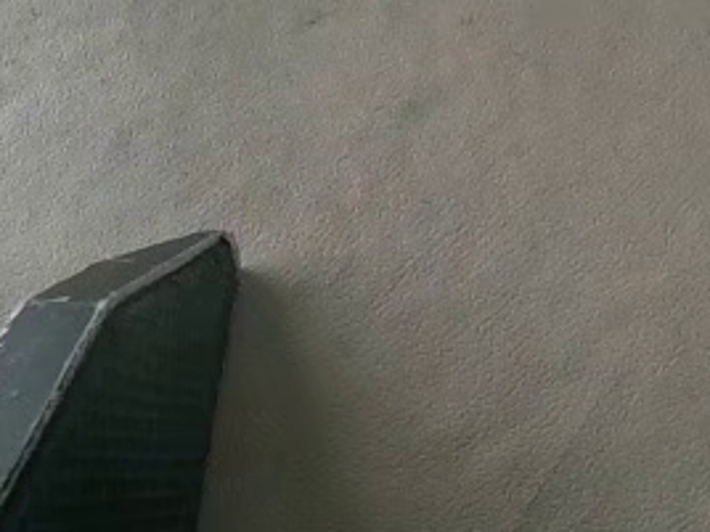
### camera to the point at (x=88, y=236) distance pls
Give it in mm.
109 mm

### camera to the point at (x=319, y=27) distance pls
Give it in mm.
119 mm

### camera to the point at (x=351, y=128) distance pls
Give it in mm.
112 mm

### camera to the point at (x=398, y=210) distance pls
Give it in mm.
107 mm

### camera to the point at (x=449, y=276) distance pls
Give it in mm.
104 mm

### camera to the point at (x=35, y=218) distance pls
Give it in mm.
110 mm

